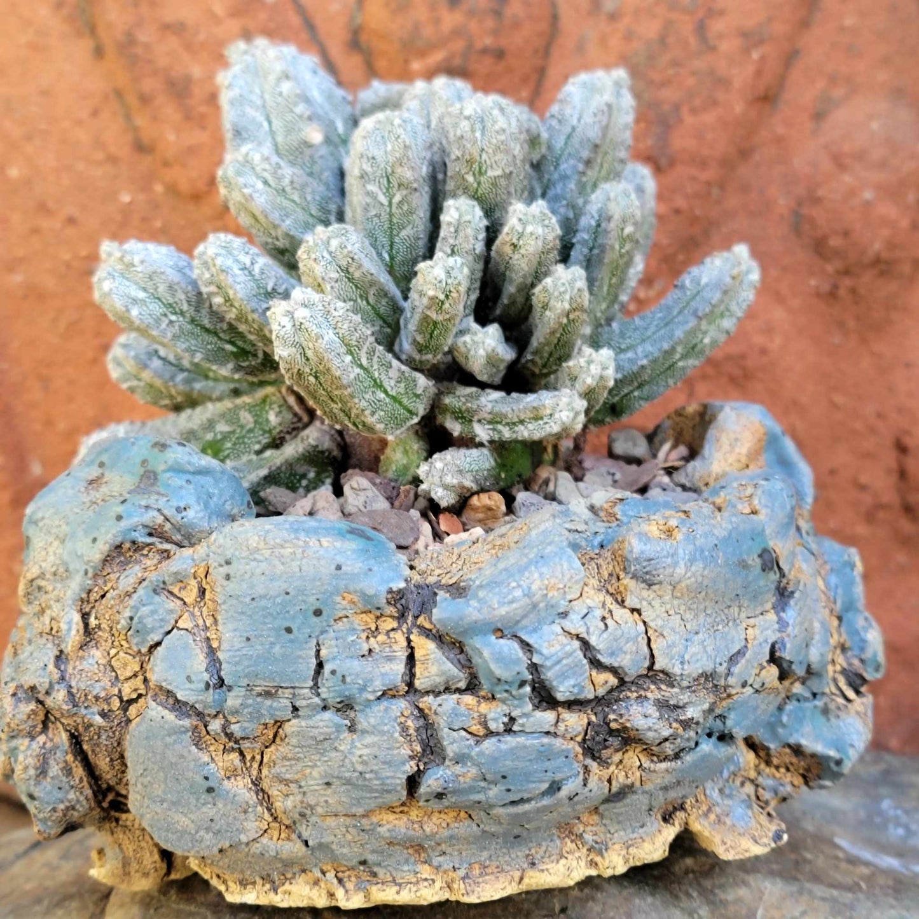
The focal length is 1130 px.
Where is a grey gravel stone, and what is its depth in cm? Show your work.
Position in the image: (390, 525)
Opposite edges: (352, 514), (420, 534)
Size in the image = √((420 − 352)² + (534 − 514)²) = 71 px
Actual size ≈ 1.5 cm
Depth = focal length × actual size / size in the image = 1130 × 1.5 / 71 = 23.9 cm
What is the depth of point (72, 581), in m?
0.227
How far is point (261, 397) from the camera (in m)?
0.276
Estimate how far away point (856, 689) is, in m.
0.263
